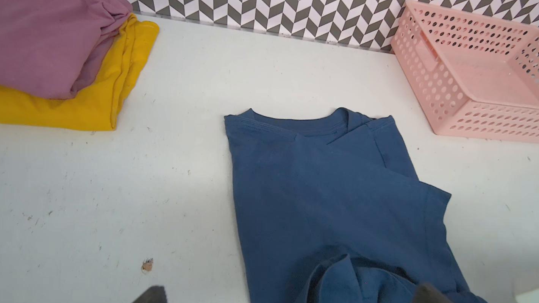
### Is the navy blue t-shirt seen at (342, 231) on the left or right of the gripper as seen in the photo?
right

### How far does the hand need to go straight ahead to be even with the navy blue t-shirt seen at (342, 231), in centimeters? Number only.
14.8

